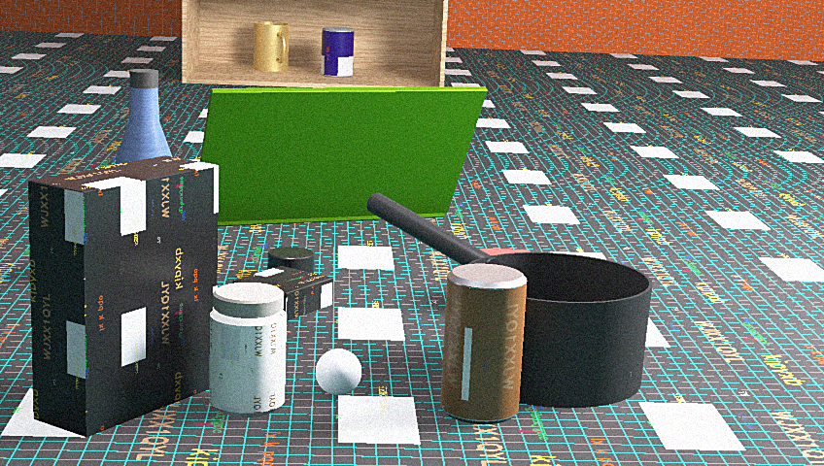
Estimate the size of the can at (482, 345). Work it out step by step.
True size ≈ 13.1 cm
Edges: (479, 424), (487, 265)
Size in the image = √((487 - 479)² + (424 - 265)²) = 159 px
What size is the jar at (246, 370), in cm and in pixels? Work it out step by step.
True size ≈ 11.0 cm
Edges: (246, 417), (248, 283)
Size in the image = √((248 - 246)² + (417 - 283)²) = 134 px
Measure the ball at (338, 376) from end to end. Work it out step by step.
True size ≈ 3.9 cm
Edges: (338, 349), (338, 394)
Size in the image = 394 - 349 = 45 px
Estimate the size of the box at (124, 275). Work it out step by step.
True size ≈ 20.8 cm
Edges: (122, 163), (128, 420)
Size in the image = √((128 - 122)² + (420 - 163)²) = 257 px
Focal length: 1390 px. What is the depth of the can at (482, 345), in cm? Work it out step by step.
Depth = focal length × true size / size in the image = 1390 × 13.1 / 159 = 114.5 cm
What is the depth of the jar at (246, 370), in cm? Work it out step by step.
Depth = focal length × true size / size in the image = 1390 × 11.0 / 134 = 114.1 cm
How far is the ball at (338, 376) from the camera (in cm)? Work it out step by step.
Depth = focal length × true size / size in the image = 1390 × 3.9 / 45 = 120.5 cm
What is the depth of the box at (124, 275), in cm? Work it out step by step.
Depth = focal length × true size / size in the image = 1390 × 20.8 / 257 = 112.5 cm
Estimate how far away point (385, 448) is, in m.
1.09
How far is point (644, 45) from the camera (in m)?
4.05
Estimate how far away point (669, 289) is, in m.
1.58
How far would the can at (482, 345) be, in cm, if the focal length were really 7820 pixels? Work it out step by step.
Depth = focal length × true size / size in the image = 7820 × 13.1 / 159 = 644.3 cm
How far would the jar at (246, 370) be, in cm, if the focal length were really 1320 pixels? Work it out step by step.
Depth = focal length × true size / size in the image = 1320 × 11.0 / 134 = 108.4 cm
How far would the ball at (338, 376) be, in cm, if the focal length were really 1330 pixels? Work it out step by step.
Depth = focal length × true size / size in the image = 1330 × 3.9 / 45 = 115.3 cm
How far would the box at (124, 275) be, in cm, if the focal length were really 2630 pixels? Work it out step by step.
Depth = focal length × true size / size in the image = 2630 × 20.8 / 257 = 212.9 cm
